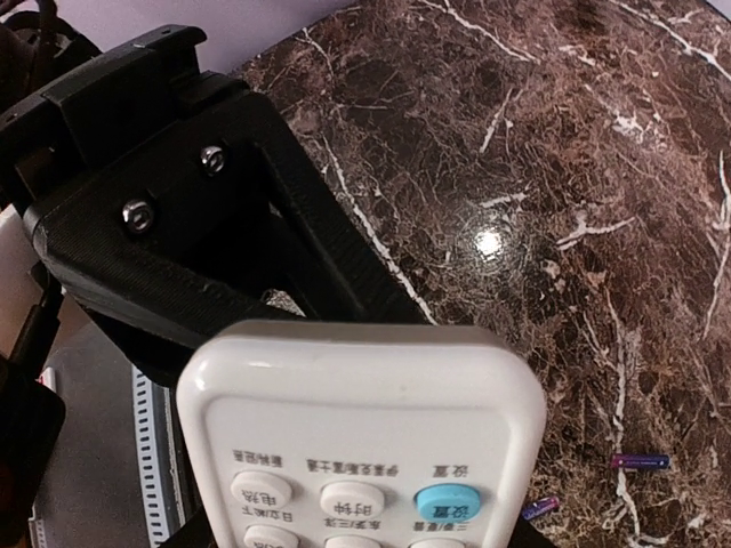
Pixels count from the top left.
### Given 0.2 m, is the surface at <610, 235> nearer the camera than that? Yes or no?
no

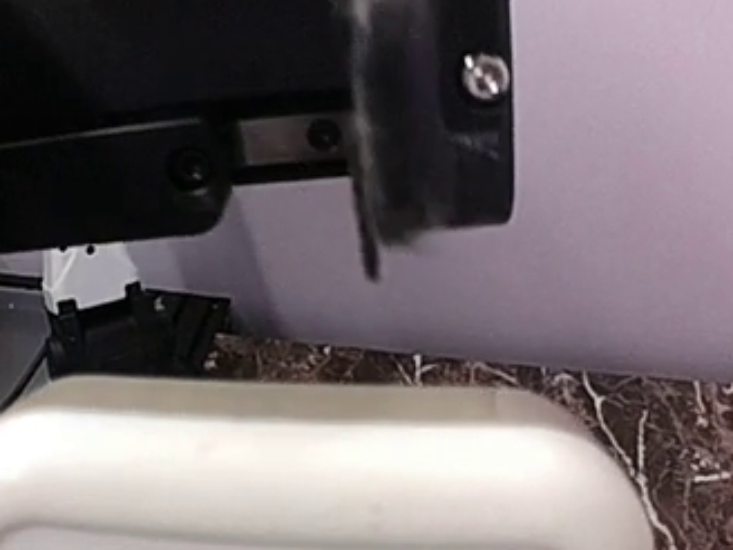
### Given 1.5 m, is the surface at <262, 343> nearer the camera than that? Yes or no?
yes

